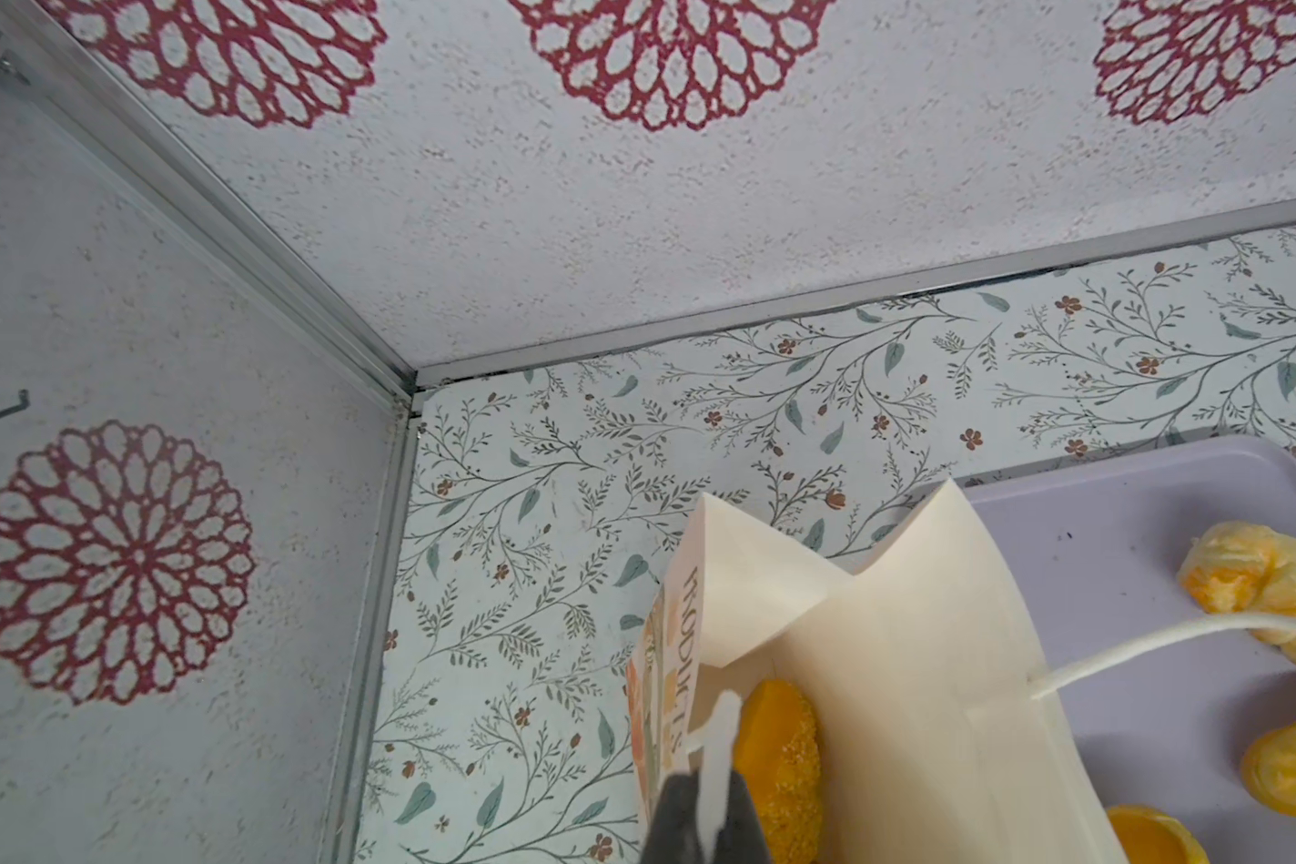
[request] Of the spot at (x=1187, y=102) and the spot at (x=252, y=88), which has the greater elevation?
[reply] The spot at (x=252, y=88)
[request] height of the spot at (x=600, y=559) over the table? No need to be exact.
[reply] 0in
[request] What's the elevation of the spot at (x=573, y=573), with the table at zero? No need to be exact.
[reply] 0in
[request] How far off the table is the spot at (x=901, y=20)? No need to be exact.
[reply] 8in
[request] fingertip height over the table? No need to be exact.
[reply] 14in
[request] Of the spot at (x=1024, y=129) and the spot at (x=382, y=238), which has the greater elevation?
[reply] The spot at (x=382, y=238)
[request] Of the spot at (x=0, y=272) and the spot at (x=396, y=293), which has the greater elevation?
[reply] The spot at (x=0, y=272)
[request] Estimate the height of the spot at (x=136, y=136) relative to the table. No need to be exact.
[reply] 11in
